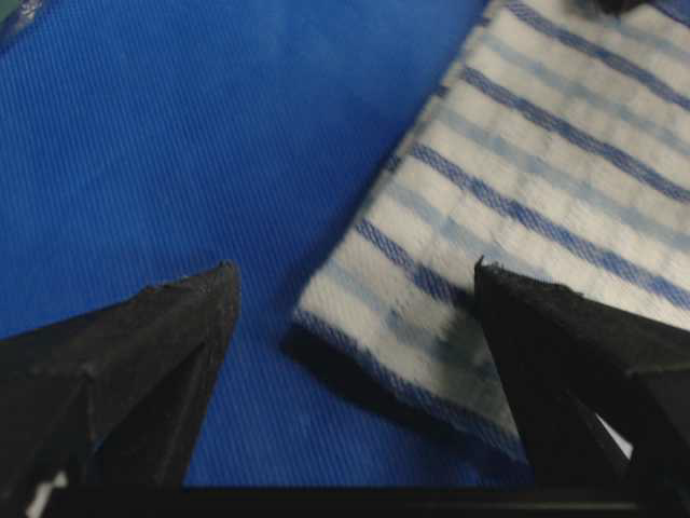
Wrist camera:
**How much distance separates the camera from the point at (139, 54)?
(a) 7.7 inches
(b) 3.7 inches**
a

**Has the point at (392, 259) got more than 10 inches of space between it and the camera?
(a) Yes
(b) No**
b

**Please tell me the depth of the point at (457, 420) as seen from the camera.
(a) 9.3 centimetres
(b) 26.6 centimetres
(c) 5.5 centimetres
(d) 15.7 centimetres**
d

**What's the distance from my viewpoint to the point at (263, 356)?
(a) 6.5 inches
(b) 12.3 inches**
a

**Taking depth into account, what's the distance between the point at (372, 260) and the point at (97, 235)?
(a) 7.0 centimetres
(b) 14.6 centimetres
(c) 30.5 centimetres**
a

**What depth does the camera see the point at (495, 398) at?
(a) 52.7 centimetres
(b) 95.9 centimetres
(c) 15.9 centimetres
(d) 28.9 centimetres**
c

